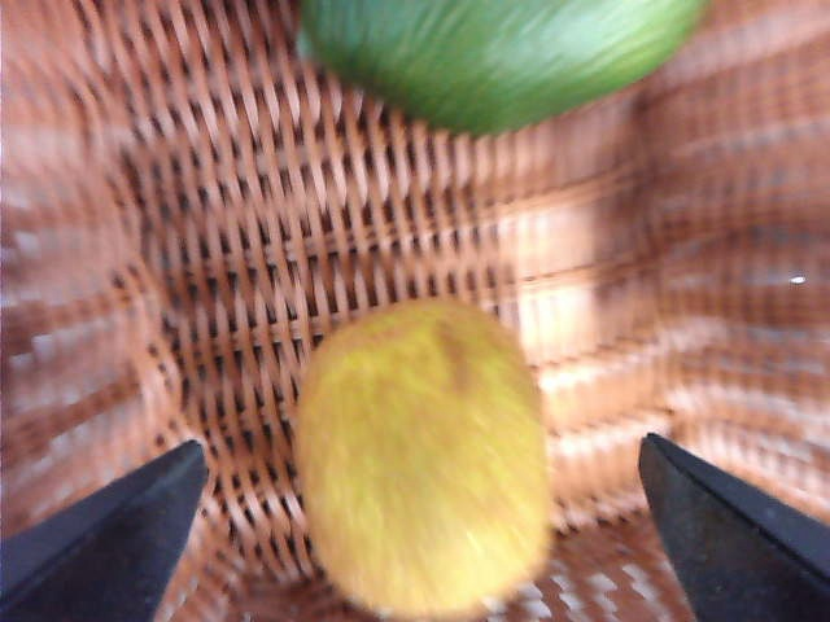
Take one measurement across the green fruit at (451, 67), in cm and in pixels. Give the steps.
True size ~ 6.4 cm
Edges: (326, 67), (655, 67)
Size in the image = 655 - 326 = 329 px
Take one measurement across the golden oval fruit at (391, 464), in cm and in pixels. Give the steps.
True size ~ 5.1 cm
Edges: (299, 477), (544, 444)
Size in the image = sqrt((544 - 299)**2 + (477 - 444)**2) = 247 px
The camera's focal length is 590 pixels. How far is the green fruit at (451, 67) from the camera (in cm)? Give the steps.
Distance from the camera = focal length * true size / size in the image = 590 * 6.4 / 329 = 11.5 cm
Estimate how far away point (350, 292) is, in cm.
15.7
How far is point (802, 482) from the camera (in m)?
0.132
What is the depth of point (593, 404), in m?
0.164
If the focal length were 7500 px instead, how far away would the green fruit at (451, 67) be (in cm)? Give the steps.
Distance from the camera = focal length * true size / size in the image = 7500 * 6.4 / 329 = 145.9 cm
